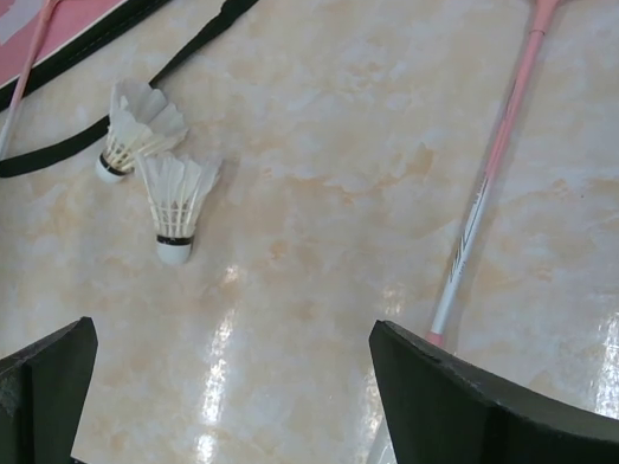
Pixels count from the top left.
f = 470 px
If the two vertical halves of the frame changed places, would the white shuttlecock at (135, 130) be found to the right of the centre line? Return JSON.
Answer: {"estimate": "yes"}
If I slice the image with a vertical cut through the gripper, which piece, right or left, would contain the white shuttlecock? Return JSON.
Answer: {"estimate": "left"}
